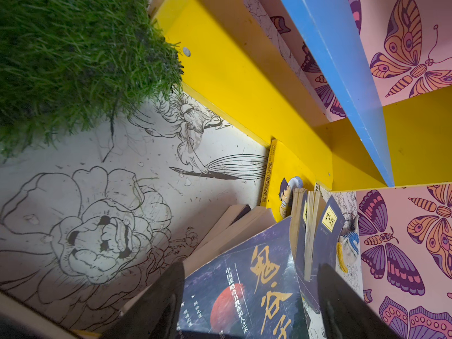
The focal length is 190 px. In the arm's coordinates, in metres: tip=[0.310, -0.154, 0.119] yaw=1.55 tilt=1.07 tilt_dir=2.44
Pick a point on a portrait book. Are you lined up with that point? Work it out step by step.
Portrait book: pixel (254, 293)
Spot straight below the gripper: (150, 254)
Error right in the image: about 0.083 m
Error up in the image: about -0.037 m
Image right, in the arm's axes = (cos(yaw), sin(yaw)) = (cos(1.55), sin(1.55)) = (0.021, 1.000)
Image up, in the arm's axes = (-sin(yaw), cos(yaw)) = (-1.000, 0.021)
Move = error right * image right + error up * image up = 0.083 * (0.021, 1.000) + (-0.037) * (-1.000, 0.021) = (0.039, 0.082) m
Goal = tip + move = (0.310, -0.154) + (0.039, 0.082) = (0.349, -0.072) m
Length of the move = sqrt(0.039^2 + 0.082^2) = 0.091 m
Lined up (within 0.02 m)? 0.091 >= 0.02, so no
